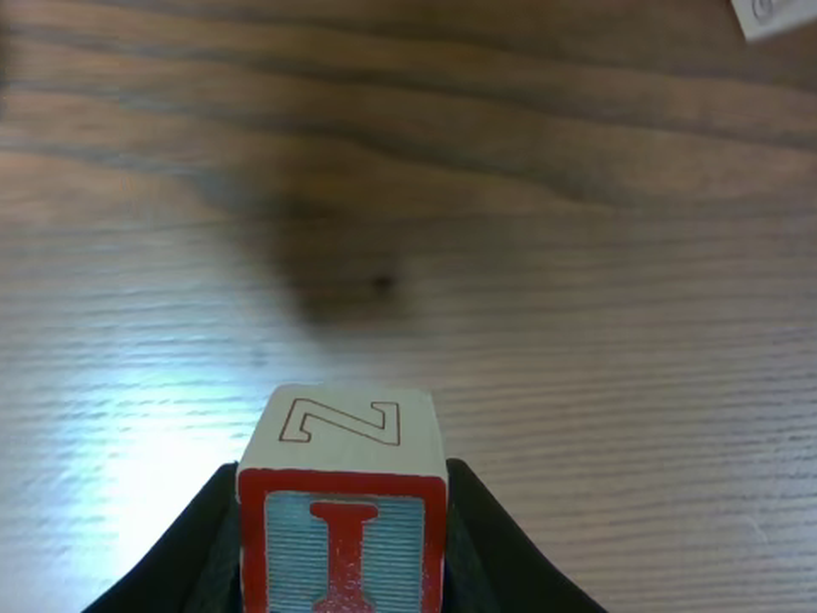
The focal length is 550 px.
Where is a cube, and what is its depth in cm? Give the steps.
Location: (342, 467)
Edge pixels: (239, 498), (446, 498)
Size in the image = 446 − 239 = 207 px
Real size ≈ 2.9 cm
Depth = focal length × real size / size in the image = 550 × 2.9 / 207 = 7.7 cm
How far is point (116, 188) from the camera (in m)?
0.136
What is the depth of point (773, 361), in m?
0.159
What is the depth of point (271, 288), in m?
0.144
